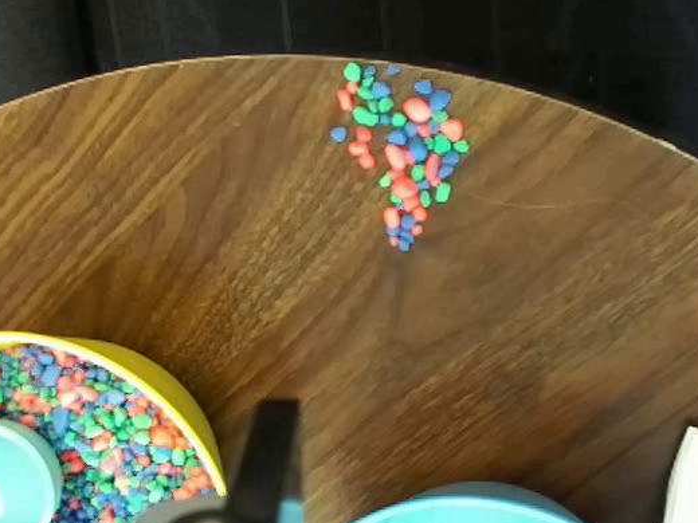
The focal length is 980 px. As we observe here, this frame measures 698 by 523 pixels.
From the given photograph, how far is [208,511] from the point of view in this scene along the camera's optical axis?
117mm

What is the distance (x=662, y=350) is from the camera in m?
0.419

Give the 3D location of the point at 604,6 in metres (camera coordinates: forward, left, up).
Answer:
(1.331, -0.341, 0.339)

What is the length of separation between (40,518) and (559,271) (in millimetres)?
253

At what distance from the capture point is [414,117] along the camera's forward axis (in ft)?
1.349

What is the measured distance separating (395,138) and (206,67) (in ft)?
0.281

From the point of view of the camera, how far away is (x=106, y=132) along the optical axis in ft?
1.455

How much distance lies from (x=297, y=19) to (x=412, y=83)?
1.074m

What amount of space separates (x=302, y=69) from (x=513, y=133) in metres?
0.091

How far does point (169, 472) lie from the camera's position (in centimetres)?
44.2

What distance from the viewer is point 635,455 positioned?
0.437 metres

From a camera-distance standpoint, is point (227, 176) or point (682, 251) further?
point (227, 176)

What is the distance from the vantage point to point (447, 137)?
1.346 feet

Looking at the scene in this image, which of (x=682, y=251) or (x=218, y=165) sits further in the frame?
(x=218, y=165)

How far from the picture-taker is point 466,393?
44.5 centimetres

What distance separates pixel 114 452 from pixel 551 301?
20.7cm

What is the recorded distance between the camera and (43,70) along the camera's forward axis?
52.32 inches

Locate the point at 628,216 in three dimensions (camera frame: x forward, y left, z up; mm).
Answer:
(405, -116, 18)

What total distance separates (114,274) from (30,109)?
0.269ft

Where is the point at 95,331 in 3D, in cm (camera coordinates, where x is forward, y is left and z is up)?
(47.6, 12.1, -3.4)
